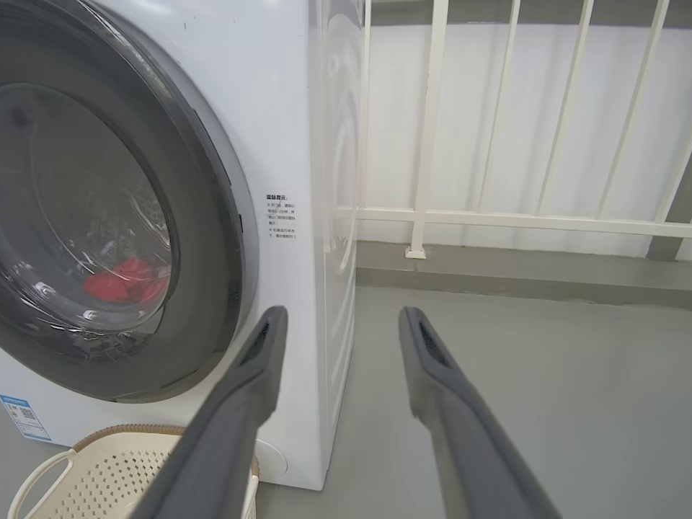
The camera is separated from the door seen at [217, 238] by 32cm.
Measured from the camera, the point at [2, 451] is 60cm away.
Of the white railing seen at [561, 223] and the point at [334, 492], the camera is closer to the point at [334, 492].
